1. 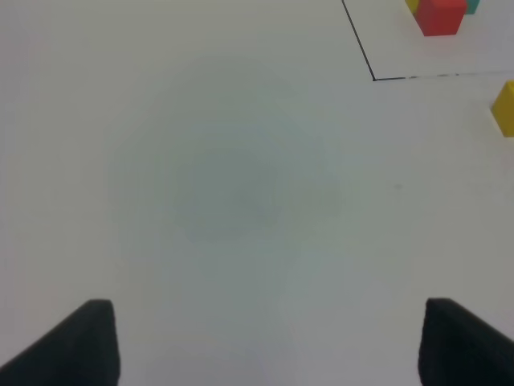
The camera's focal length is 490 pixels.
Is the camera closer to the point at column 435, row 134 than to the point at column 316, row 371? Nope.
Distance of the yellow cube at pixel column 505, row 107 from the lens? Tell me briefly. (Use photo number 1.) It's about 49.0 centimeters away.
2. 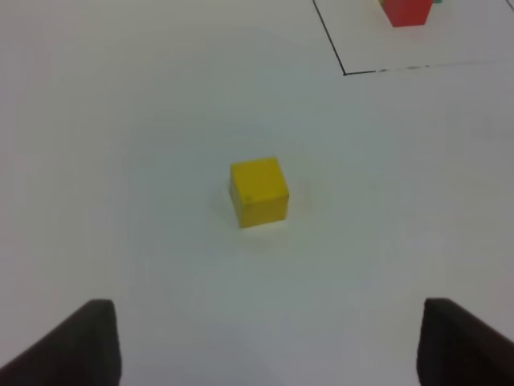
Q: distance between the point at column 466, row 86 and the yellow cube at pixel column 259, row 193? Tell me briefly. Just about 28.5 centimeters.
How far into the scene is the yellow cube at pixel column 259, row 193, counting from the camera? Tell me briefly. It's roughly 38.4 centimeters from the lens.
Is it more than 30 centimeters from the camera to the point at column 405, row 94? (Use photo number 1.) Yep.
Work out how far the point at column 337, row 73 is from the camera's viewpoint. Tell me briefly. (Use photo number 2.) Approximately 52.7 centimeters.
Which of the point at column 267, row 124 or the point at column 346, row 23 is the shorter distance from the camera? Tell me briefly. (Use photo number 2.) the point at column 267, row 124
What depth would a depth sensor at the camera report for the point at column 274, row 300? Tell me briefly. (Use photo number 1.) 37.6 centimeters from the camera.
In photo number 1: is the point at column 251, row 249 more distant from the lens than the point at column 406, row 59 Nope.
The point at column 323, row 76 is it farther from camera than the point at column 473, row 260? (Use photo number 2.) Yep.
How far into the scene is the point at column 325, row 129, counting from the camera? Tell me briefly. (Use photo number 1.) Somewhere near 48.7 centimeters.
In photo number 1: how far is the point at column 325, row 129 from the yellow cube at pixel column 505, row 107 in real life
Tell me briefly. approx 18.0 centimeters
